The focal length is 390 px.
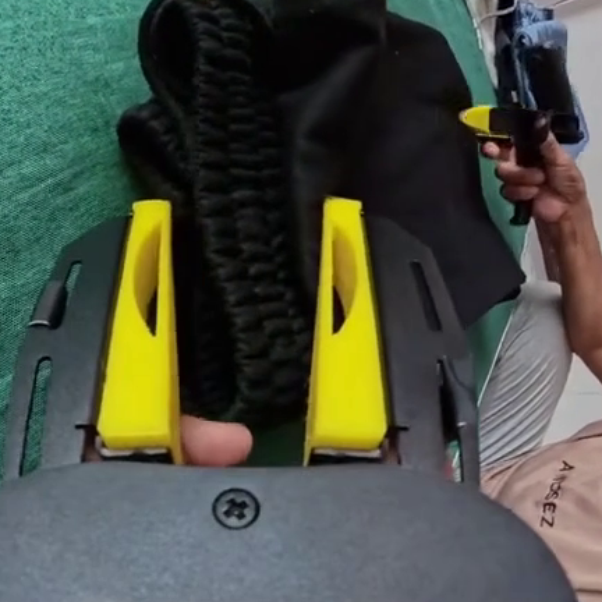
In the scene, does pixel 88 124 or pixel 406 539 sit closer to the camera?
pixel 406 539

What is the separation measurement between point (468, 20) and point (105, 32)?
3.177ft

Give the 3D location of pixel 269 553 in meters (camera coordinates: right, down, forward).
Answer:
(-0.003, 0.037, 0.052)

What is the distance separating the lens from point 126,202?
0.208 metres

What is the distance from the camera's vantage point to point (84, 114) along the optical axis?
0.610 ft

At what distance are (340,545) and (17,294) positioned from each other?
18.9cm

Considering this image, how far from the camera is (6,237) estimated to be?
161mm

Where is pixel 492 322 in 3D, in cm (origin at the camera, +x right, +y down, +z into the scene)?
(34.5, 5.0, 67.7)

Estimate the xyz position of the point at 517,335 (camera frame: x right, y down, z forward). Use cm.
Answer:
(43.4, 8.5, 74.1)

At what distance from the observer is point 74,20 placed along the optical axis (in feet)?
0.571

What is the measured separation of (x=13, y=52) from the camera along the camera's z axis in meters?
0.150

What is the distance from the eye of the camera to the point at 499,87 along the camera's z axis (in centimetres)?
86.8

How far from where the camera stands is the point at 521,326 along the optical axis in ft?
2.431

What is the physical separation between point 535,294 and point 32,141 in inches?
34.44

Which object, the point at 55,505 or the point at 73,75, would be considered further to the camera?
the point at 73,75

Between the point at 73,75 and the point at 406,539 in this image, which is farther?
the point at 73,75

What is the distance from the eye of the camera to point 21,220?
166 mm

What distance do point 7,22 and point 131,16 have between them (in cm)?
8.9

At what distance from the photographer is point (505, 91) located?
2.837 feet

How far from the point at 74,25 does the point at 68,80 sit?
42 mm

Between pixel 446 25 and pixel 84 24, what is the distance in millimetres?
750
